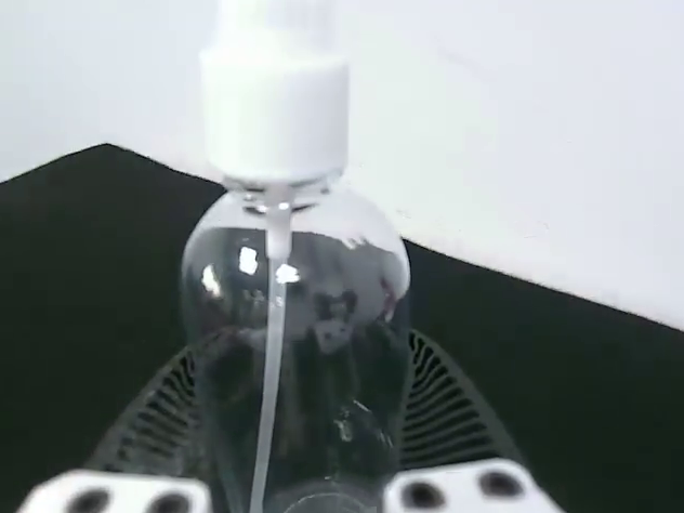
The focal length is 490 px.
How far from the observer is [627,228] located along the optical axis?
0.786ft

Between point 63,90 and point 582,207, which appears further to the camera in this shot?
point 63,90

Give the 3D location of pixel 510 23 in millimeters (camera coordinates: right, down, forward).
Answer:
(77, -107, 227)

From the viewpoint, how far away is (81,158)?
377 millimetres

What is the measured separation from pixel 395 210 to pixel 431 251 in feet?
0.136

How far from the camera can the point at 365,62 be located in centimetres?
27.3

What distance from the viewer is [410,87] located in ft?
0.872

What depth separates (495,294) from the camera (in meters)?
0.251

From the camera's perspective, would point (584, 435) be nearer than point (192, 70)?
Yes

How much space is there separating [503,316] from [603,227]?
6.8cm

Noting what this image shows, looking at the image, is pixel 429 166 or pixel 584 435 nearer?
pixel 584 435

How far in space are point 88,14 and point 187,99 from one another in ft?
0.357

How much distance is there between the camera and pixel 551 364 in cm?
21.3

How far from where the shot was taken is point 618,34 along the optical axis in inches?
8.14

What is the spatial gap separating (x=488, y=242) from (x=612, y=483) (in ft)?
0.467

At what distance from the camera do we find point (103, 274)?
0.879 ft

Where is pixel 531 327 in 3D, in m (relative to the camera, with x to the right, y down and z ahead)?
(0.088, 0.033, 0.231)

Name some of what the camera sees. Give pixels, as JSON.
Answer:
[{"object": "clear bottle", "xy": [292, 288]}]
